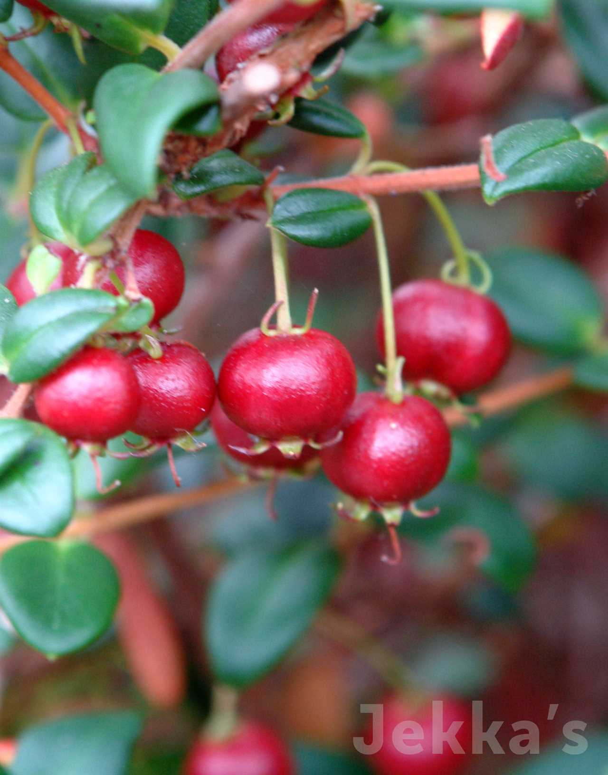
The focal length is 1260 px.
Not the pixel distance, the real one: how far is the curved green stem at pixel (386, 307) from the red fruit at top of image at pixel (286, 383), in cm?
1.3 centimetres
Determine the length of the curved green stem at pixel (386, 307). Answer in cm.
1.6 centimetres
